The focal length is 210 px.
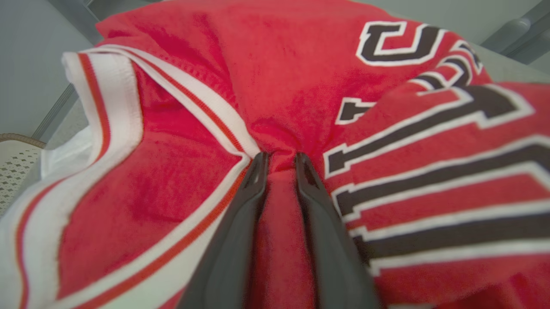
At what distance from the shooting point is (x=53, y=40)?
390 mm

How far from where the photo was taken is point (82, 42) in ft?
1.475
